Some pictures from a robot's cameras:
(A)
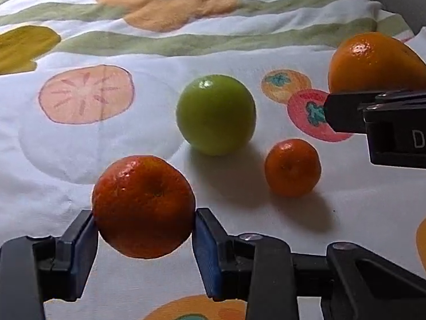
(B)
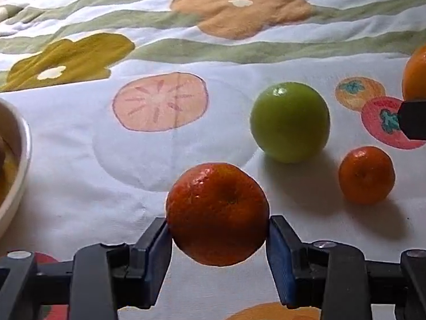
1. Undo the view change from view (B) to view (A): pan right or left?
left
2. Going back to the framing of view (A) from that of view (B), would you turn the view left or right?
right
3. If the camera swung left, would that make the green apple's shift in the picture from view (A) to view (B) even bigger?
yes
